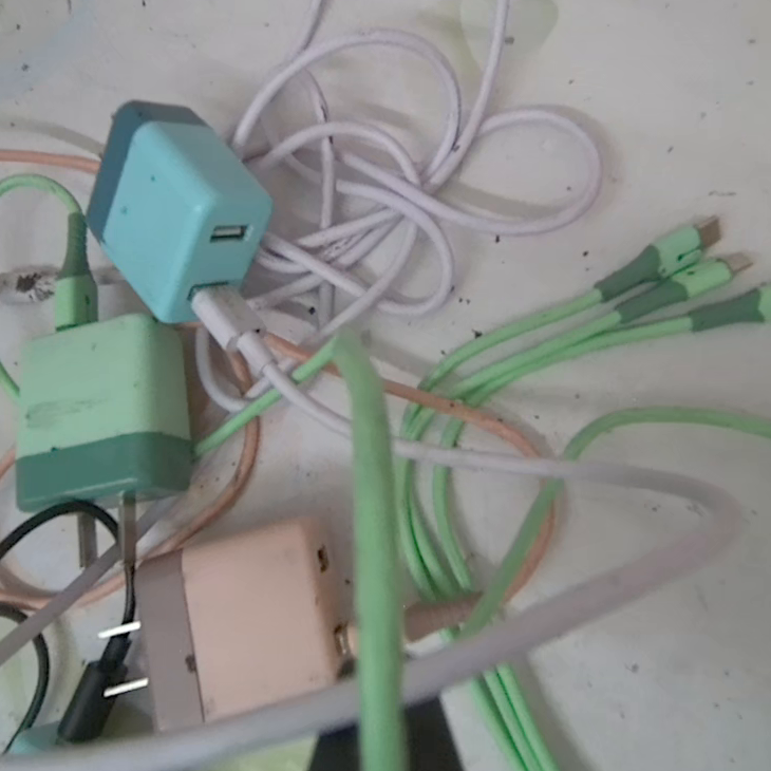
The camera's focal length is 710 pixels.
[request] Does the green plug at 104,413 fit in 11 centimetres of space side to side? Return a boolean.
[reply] true
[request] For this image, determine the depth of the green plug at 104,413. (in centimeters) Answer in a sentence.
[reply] From the lens, the green plug at 104,413 is about 18.8 centimetres away.
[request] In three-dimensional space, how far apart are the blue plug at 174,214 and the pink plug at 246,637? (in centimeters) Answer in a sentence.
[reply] The straight-line distance between the blue plug at 174,214 and the pink plug at 246,637 is 9.9 centimetres.
